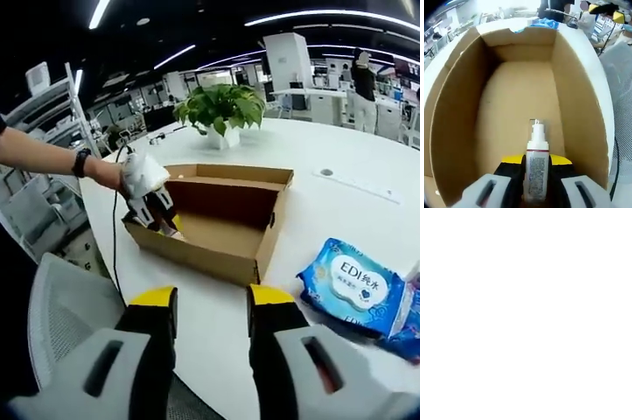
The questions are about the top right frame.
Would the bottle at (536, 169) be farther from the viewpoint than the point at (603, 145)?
Yes
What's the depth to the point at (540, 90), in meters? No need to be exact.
0.16 meters
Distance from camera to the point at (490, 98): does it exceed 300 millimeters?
No
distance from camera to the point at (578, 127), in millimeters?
86 millimeters
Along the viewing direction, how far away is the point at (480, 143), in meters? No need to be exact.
0.12 meters
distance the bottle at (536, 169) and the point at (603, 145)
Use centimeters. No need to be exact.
7 centimeters
